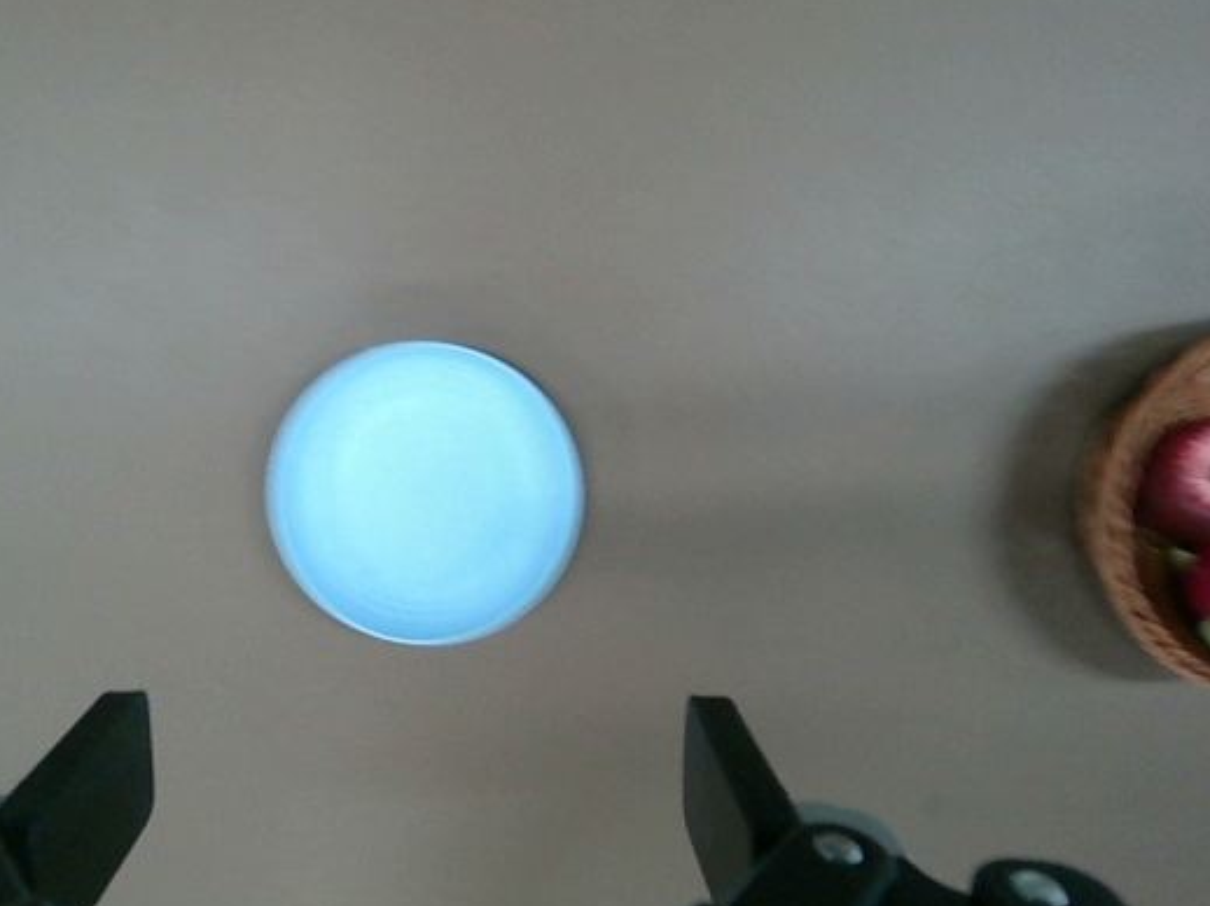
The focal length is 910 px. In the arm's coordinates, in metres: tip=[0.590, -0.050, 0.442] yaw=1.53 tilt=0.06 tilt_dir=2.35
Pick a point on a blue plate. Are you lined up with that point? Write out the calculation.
Blue plate: pixel (423, 496)
Spot straight below the gripper: (435, 470)
Error right in the picture ≈ -0.008 m
Error up in the picture ≈ -0.016 m
Picture right, in the arm's axes = (cos(yaw), sin(yaw)) = (cos(1.53), sin(1.53)) = (0.041, 0.999)
Picture up, in the arm's axes = (-sin(yaw), cos(yaw)) = (-0.999, 0.041)
Move = error right × picture right + error up × picture up = -0.008 × (0.041, 0.999) + (-0.016) × (-0.999, 0.041) = (0.016, -0.009) m
Goal = tip + move = (0.590, -0.050) + (0.016, -0.009) = (0.606, -0.059) m
Distance to move = √(0.016² + (-0.009)²) = 0.018 m
Lined up (within 0.02 m)? 0.018 < 0.02, so yes
